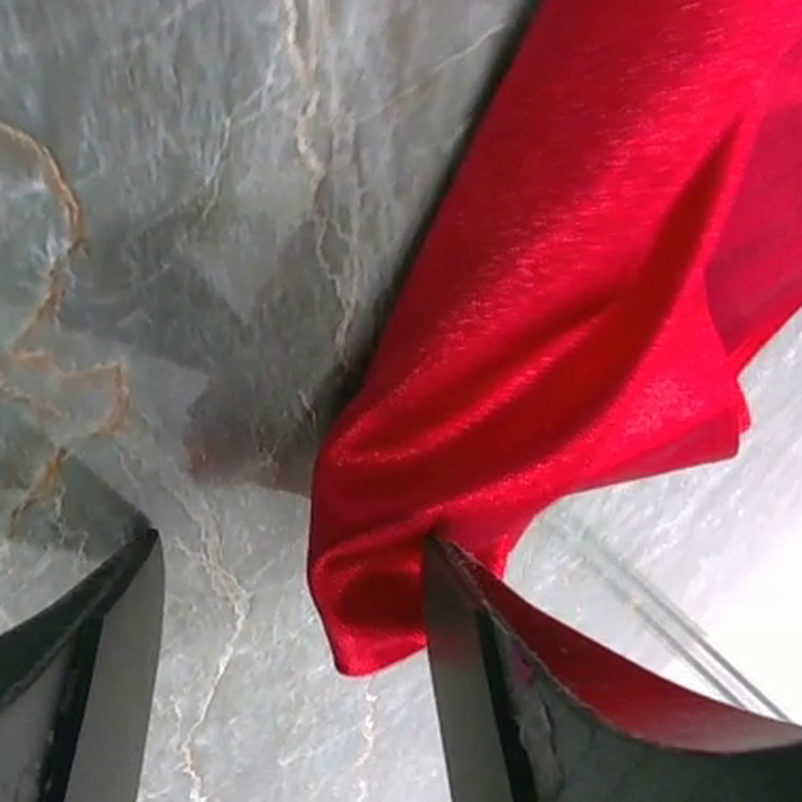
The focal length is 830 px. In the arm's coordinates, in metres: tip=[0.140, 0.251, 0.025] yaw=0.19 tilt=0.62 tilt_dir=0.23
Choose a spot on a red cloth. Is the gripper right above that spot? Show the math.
Red cloth: at (724, 104)
Going straight down, the gripper lands at: (239, 492)
Error right in the picture ≈ 0.064 m
Error up in the picture ≈ 0.071 m
Picture right, in the arm's axes = (cos(yaw), sin(yaw)) = (cos(0.19), sin(0.19)) = (0.982, 0.189)
Picture up, in the arm's axes = (-sin(yaw), cos(yaw)) = (-0.189, 0.982)
Move = error right × picture right + error up × picture up = 0.064 × (0.982, 0.189) + 0.071 × (-0.189, 0.982) = (0.049, 0.082) m
Goal = tip + move = (0.140, 0.251) + (0.049, 0.082) = (0.189, 0.333) m
Length of the move = √(0.049² + 0.082²) = 0.096 m
Lined up (within 0.02 m)? 0.096 ≥ 0.02, so no
